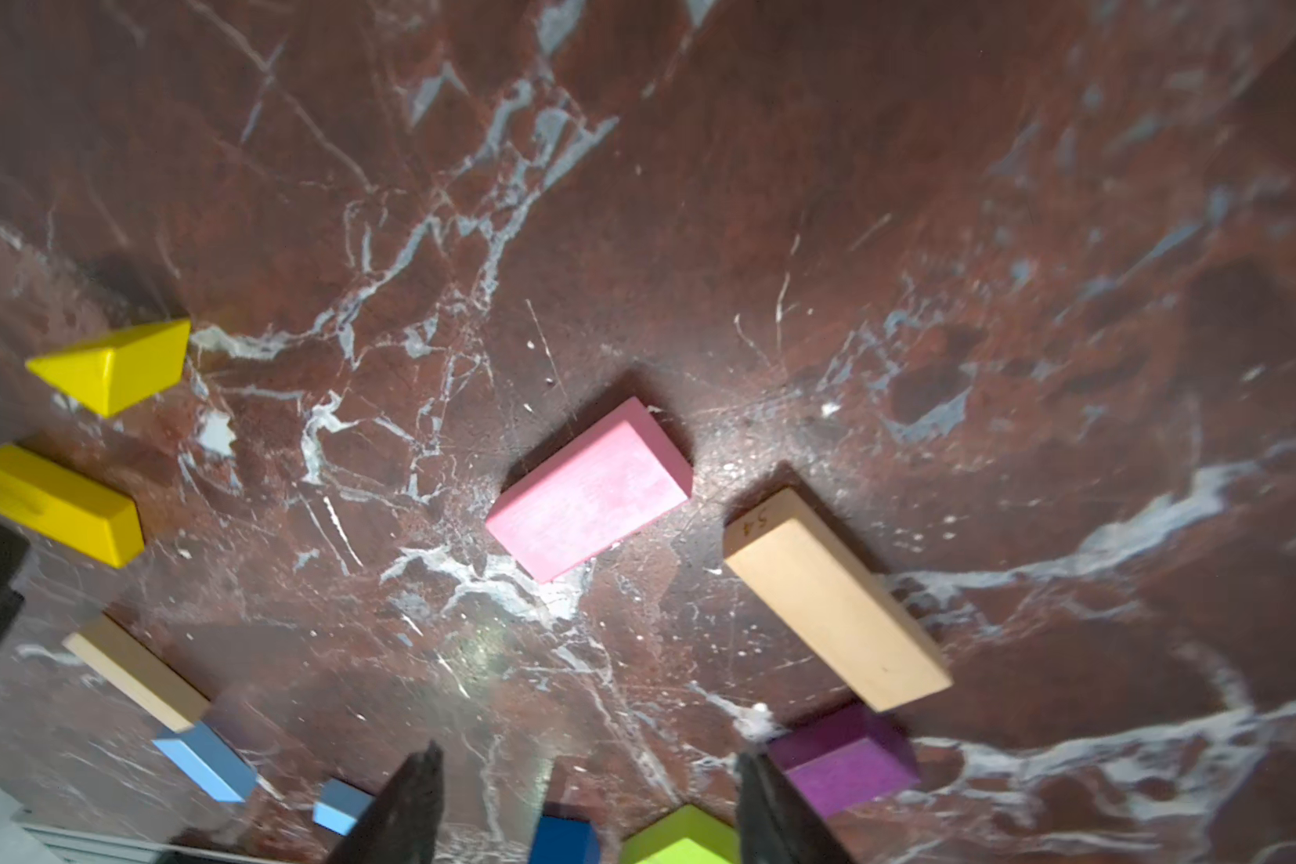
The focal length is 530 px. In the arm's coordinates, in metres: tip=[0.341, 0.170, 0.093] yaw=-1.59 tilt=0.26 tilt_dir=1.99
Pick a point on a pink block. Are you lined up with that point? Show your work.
Pink block: pixel (619, 475)
Going straight down, the gripper lands at: (651, 515)
Gap right in the image ~ -0.010 m
Gap up in the image ~ 0.011 m
Image right, in the arm's axes = (cos(yaw), sin(yaw)) = (cos(-1.59), sin(-1.59)) = (-0.019, -1.000)
Image up, in the arm's axes = (-sin(yaw), cos(yaw)) = (1.000, -0.019)
Move = gap right * image right + gap up * image up = -0.010 * (-0.019, -1.000) + 0.011 * (1.000, -0.019) = (0.011, 0.010) m
New position = tip + move = (0.341, 0.170) + (0.011, 0.010) = (0.352, 0.180) m
Length of the move = sqrt(0.011**2 + 0.010**2) = 0.015 m
Lined up (within 0.02 m)? 0.015 < 0.02, so yes
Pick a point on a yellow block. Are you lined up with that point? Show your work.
Yellow block: pixel (45, 497)
Going straight down, the gripper lands at: (651, 515)
Gap right in the image ~ -0.260 m
Gap up in the image ~ -0.041 m (as if seen from straight overhead; perspective puts the point's pixel above the landing spot)
Image right, in the arm's axes = (cos(yaw), sin(yaw)) = (cos(-1.59), sin(-1.59)) = (-0.019, -1.000)
Image up, in the arm's axes = (-sin(yaw), cos(yaw)) = (1.000, -0.019)
Move = gap right * image right + gap up * image up = -0.260 * (-0.019, -1.000) + (-0.041) * (1.000, -0.019) = (-0.036, 0.261) m
New position = tip + move = (0.341, 0.170) + (-0.036, 0.261) = (0.305, 0.431) m
Length of the move = sqrt((-0.036)**2 + 0.261**2) = 0.263 m
Lined up (within 0.02 m)? 0.263 >= 0.02, so no
